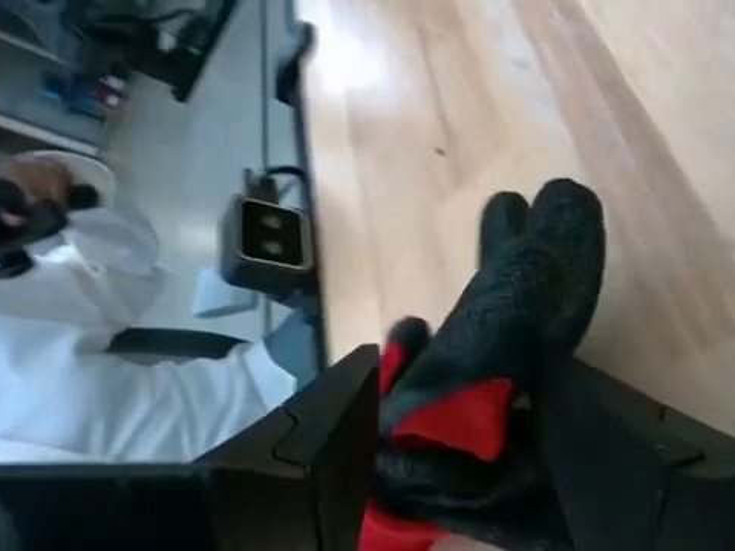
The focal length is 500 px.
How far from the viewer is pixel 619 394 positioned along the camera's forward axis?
0.077 m

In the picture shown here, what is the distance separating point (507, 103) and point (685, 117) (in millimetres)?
76

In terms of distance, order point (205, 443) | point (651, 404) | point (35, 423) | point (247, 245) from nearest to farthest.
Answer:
point (651, 404) → point (247, 245) → point (35, 423) → point (205, 443)

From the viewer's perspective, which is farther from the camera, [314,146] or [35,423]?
[35,423]

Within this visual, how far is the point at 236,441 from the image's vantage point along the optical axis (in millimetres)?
66

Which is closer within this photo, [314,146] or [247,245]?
[247,245]

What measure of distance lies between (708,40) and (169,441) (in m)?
0.661

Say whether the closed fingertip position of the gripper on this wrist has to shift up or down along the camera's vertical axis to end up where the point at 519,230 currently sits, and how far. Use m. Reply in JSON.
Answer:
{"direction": "up", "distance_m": 0.031}

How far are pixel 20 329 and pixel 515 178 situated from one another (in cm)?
67.9

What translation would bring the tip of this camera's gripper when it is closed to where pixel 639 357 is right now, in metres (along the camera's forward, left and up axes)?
(0.028, -0.058, -0.004)

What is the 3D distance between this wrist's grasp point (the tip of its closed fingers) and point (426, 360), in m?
0.007

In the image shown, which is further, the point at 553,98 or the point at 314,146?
the point at 314,146

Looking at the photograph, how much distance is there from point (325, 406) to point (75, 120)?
610.3cm

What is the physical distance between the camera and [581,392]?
79 millimetres

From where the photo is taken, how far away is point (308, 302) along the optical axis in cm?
29.7

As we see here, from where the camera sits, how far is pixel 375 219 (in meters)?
0.263

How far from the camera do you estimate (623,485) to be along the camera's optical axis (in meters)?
0.066

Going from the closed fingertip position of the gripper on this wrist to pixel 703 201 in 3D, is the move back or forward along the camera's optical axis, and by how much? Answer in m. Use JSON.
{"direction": "forward", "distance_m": 0.023}

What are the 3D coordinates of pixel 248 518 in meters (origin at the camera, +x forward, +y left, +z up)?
(0.043, 0.010, -0.020)

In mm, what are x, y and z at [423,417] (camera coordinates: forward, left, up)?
(100, -11, -29)

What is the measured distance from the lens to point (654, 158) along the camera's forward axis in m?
0.145

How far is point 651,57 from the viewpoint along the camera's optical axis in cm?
15.3

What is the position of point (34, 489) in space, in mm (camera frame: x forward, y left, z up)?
(38, 24, -16)

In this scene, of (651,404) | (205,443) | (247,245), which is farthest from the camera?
(205,443)

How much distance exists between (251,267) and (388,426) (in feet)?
0.609

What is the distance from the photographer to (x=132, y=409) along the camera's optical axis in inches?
25.37

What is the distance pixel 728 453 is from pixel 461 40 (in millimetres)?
224
